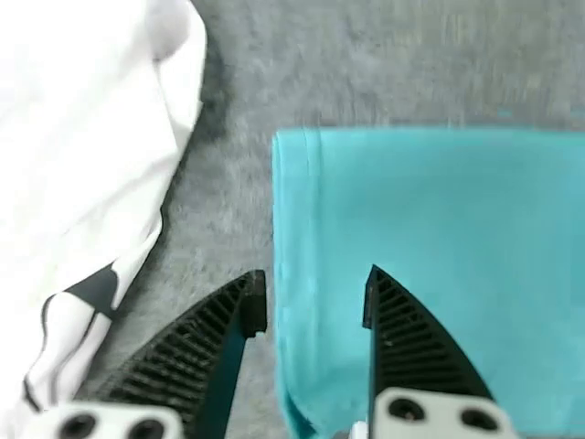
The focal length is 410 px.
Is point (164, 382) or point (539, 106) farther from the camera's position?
point (539, 106)

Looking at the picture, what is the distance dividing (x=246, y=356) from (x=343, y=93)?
5.36 inches

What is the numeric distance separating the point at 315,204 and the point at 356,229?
2.3 cm

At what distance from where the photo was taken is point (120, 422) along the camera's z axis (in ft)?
0.236

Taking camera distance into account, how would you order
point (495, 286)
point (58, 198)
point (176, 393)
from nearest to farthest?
1. point (176, 393)
2. point (58, 198)
3. point (495, 286)

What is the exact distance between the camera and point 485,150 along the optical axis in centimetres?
20.0

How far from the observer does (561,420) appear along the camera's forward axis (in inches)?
8.12

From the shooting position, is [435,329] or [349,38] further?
[349,38]

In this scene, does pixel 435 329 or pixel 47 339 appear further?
pixel 47 339

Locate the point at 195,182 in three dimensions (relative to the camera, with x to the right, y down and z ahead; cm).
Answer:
(-4.2, -1.6, 20.0)

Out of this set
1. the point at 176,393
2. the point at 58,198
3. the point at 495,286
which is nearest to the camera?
the point at 176,393

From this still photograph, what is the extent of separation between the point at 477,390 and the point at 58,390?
0.564 ft

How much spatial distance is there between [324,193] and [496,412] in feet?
0.439

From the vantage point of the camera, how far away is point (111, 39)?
0.502 ft

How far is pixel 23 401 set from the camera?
166 millimetres

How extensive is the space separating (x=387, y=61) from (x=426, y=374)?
15.5 centimetres

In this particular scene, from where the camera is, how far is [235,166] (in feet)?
0.654

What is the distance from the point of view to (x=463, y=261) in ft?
0.666

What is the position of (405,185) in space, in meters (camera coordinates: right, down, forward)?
(0.060, -0.014, 0.200)

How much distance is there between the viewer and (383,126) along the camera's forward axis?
0.654ft

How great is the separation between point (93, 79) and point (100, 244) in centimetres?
7.0

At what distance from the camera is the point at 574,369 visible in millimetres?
205

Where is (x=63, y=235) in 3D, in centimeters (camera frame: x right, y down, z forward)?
(-9.0, 0.8, 17.2)
